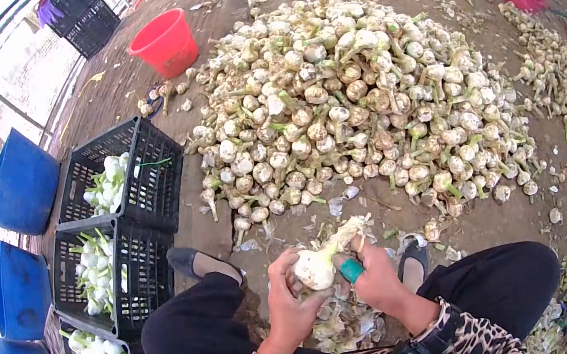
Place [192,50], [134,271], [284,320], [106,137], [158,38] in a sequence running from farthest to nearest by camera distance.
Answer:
[192,50] > [158,38] > [106,137] > [134,271] > [284,320]

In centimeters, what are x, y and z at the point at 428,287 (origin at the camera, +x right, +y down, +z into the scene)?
(32.1, 24.2, 46.4)

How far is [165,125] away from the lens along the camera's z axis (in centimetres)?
87.1

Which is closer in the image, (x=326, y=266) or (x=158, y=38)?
(x=326, y=266)

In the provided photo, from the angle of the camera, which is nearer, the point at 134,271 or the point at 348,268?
the point at 348,268

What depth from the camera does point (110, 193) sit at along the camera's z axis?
0.639 m

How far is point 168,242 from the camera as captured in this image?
0.663 metres

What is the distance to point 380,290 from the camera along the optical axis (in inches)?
10.82

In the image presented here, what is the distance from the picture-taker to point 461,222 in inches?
24.64

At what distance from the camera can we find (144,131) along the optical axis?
61.7 centimetres

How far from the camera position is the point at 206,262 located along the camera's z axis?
60.3cm

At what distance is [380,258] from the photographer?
289 mm

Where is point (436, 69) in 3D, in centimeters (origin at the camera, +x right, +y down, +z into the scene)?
(38.9, -28.8, 53.8)

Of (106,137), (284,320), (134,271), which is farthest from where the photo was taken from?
(106,137)

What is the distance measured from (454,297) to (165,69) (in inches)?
45.30

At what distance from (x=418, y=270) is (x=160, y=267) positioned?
2.316 ft

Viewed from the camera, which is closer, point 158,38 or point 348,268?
point 348,268

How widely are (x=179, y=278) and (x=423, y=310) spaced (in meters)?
0.605

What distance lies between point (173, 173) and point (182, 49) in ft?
1.626

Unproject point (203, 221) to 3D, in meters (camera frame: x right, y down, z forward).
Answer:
(-0.228, 0.123, 0.698)

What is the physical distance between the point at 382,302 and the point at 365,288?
0.031m

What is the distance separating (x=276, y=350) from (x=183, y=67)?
0.999 m

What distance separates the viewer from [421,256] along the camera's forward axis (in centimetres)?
60.2
